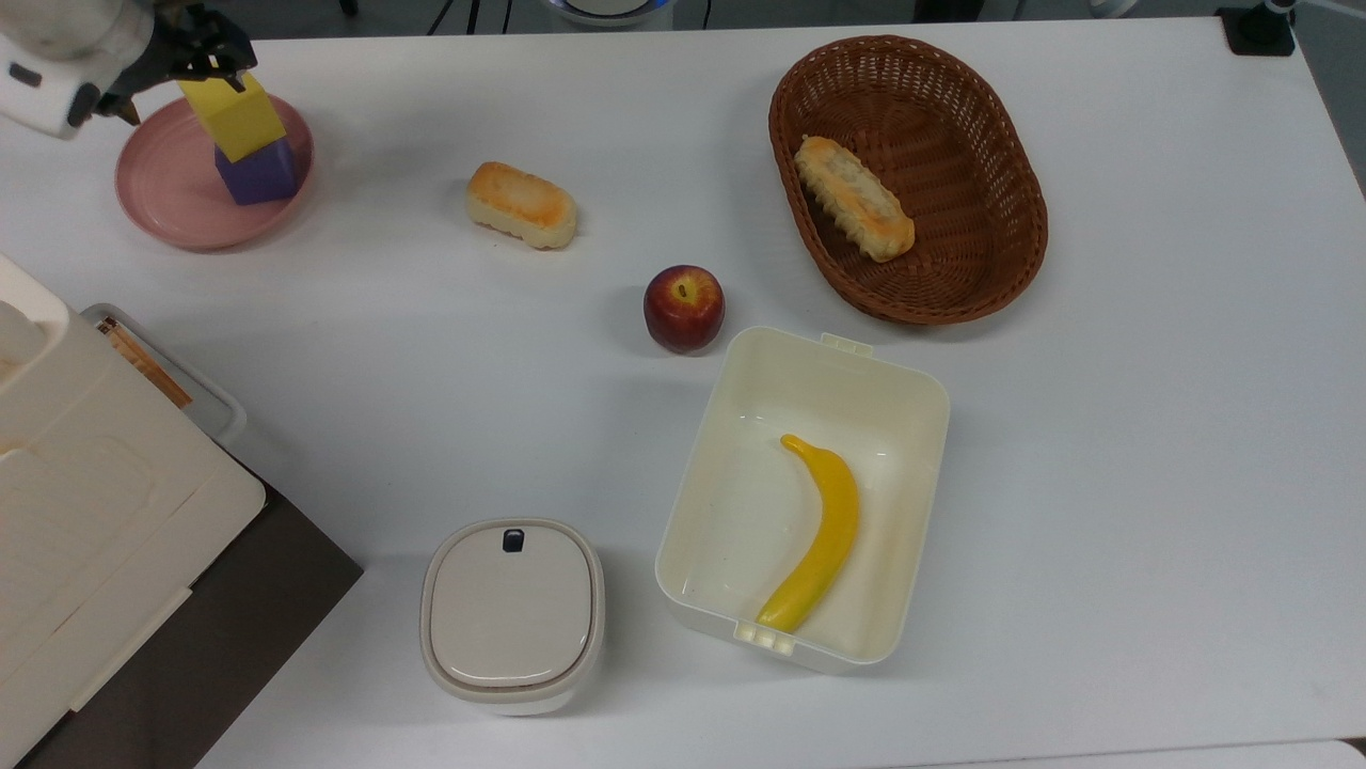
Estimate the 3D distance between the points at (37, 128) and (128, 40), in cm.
8.3
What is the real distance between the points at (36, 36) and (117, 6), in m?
0.052
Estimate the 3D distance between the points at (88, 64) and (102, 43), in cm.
1.7
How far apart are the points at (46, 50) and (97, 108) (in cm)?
18.4
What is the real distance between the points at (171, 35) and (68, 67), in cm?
10.3
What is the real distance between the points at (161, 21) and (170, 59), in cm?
2.7
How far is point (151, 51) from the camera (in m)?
0.680
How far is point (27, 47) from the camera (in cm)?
59.9
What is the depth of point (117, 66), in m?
0.646
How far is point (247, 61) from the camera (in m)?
0.777
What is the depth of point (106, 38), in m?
0.619
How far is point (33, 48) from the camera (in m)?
0.603
